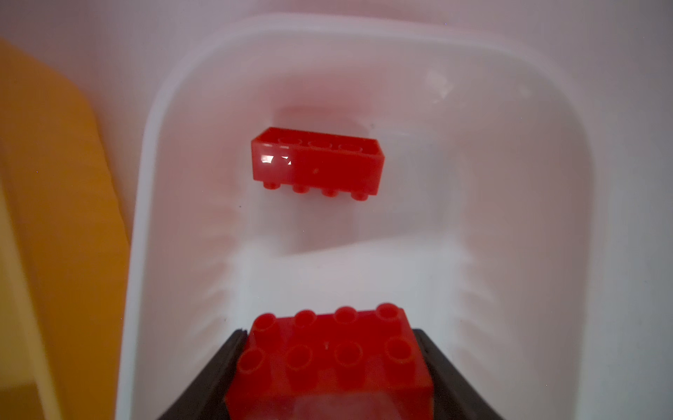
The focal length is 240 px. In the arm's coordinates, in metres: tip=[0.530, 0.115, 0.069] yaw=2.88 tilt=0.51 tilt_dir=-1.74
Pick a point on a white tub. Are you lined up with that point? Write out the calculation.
White tub: at (145, 181)
Going straight down, the gripper lands at: (320, 343)
Error right in the image ≈ -0.061 m
Error up in the image ≈ 0.059 m
Image right, in the arm's axes = (cos(yaw), sin(yaw)) = (cos(2.88), sin(2.88)) = (-0.966, 0.259)
Image up, in the arm's axes = (-sin(yaw), cos(yaw)) = (-0.259, -0.966)
Move = error right * image right + error up * image up = -0.061 * (-0.966, 0.259) + 0.059 * (-0.259, -0.966) = (0.044, -0.073) m
New position = tip + move = (0.530, 0.115) + (0.044, -0.073) = (0.574, 0.042) m
Distance to move = sqrt(0.044^2 + (-0.073)^2) = 0.085 m
Lined up (within 0.02 m)? 0.085 >= 0.02, so no
